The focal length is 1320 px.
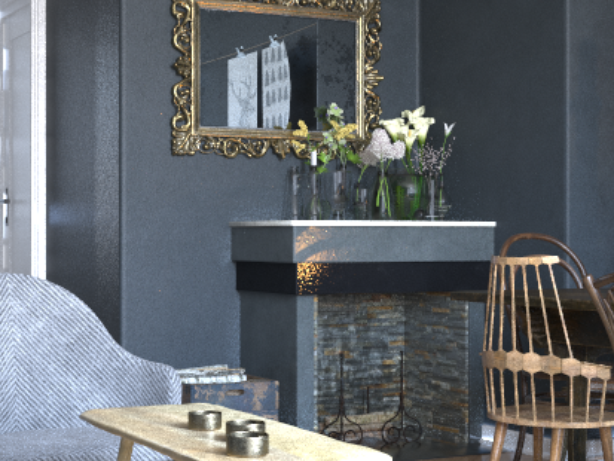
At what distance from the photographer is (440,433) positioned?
5931 millimetres

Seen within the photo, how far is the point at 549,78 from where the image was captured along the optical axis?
17.8 feet

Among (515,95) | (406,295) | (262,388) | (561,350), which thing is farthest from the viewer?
(406,295)

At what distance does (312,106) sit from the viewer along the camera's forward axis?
19.7 ft

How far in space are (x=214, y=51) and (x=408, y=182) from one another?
40.9 inches

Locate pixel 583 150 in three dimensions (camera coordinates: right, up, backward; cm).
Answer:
(112, 32, -537)

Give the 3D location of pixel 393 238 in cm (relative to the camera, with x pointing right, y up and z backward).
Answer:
(36, -3, -552)

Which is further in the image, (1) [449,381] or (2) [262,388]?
(1) [449,381]

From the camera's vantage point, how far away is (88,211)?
598 centimetres

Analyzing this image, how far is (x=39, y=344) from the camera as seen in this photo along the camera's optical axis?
343cm

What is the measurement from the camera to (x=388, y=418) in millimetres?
5789

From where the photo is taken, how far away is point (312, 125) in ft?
19.7

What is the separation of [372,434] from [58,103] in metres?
2.21

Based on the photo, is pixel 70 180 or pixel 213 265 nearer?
pixel 213 265

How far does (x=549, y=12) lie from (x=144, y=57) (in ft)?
5.61

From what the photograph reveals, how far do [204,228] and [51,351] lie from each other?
2375 millimetres

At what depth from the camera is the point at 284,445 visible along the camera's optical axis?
7.44 feet

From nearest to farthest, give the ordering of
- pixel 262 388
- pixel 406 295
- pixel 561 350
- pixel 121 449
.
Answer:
1. pixel 121 449
2. pixel 561 350
3. pixel 262 388
4. pixel 406 295

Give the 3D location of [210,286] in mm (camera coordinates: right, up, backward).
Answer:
(-425, -245, -5791)

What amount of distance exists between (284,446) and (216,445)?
4.7 inches

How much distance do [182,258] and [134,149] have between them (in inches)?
20.2

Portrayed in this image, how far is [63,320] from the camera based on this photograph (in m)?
3.45

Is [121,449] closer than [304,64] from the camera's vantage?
Yes
